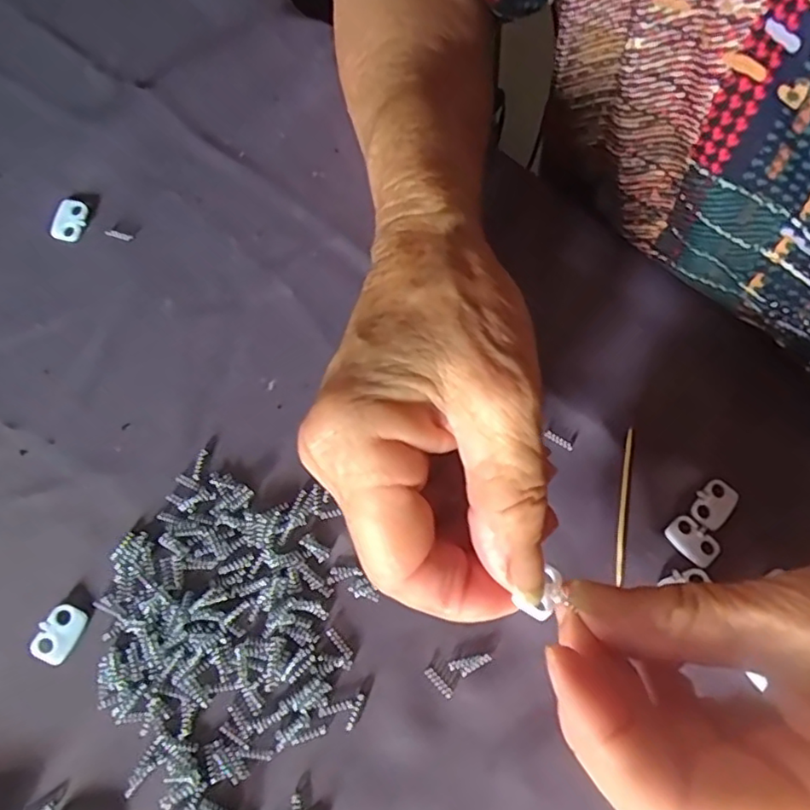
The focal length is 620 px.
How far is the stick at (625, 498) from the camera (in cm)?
22.9
